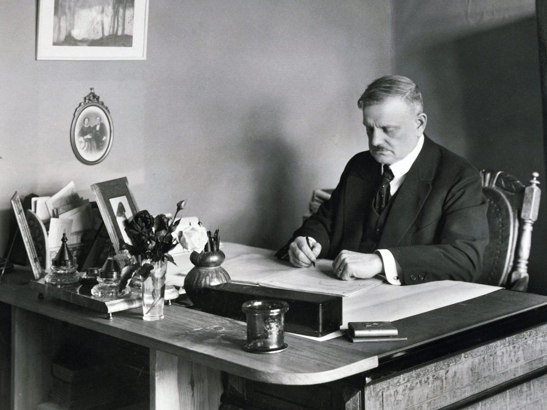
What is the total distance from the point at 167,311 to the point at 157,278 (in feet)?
0.59

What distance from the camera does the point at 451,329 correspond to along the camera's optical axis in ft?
5.87

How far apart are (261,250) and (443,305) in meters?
1.19

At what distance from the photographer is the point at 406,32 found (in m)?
4.39

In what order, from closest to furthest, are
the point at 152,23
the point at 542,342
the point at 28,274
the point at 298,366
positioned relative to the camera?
the point at 298,366
the point at 542,342
the point at 28,274
the point at 152,23

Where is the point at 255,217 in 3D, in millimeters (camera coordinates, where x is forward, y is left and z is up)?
(3763, 106, -78)

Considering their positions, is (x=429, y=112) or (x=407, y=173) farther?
(x=429, y=112)

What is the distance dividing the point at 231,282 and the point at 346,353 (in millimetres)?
681

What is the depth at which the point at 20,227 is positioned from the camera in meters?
2.33

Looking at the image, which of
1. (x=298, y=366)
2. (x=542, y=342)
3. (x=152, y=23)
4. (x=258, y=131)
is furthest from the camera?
(x=258, y=131)

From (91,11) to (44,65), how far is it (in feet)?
1.14

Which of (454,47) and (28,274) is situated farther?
(454,47)

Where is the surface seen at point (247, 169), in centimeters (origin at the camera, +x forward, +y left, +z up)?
(367, 15, 21)

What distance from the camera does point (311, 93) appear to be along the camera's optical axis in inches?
158

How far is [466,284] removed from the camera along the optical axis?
235cm

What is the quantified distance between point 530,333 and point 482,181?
128 centimetres

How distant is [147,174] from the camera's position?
10.4 ft

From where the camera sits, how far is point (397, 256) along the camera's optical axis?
239 cm

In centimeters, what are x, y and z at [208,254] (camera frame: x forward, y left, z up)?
(205, 21, -16)

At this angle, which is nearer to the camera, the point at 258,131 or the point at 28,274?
the point at 28,274

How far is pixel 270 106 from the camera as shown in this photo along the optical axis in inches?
148

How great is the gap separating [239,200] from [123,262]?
160 centimetres

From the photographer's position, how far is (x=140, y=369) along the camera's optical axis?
8.14 ft
